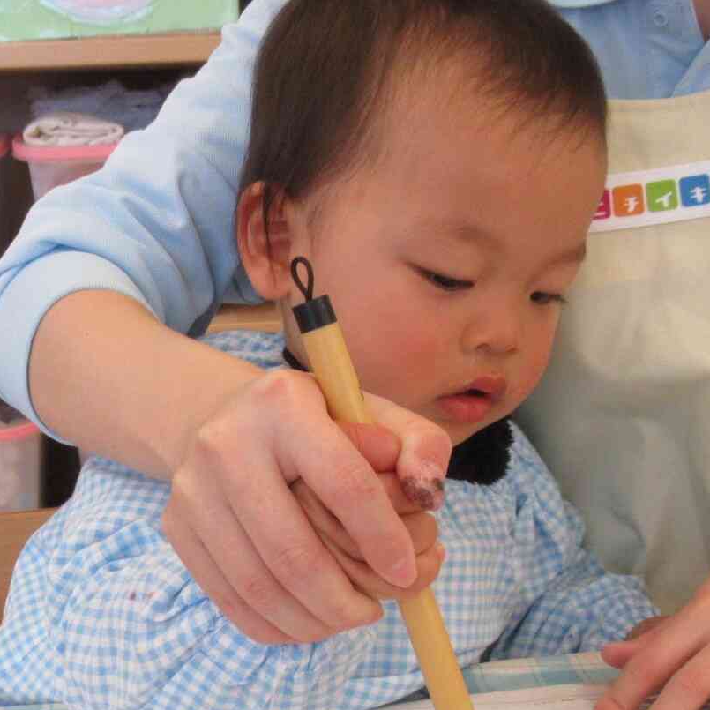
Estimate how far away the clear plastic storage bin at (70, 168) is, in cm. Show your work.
Endpoints: (30, 188), (118, 142)
Physical size ≈ 13.8 cm
Size in pixels = √((118 - 30)² + (188 - 142)²) = 99 px
Focal length ≈ 1190 px
Distance = focal length × physical size / size in pixels = 1190 × 13.8 / 99 = 165.9 cm
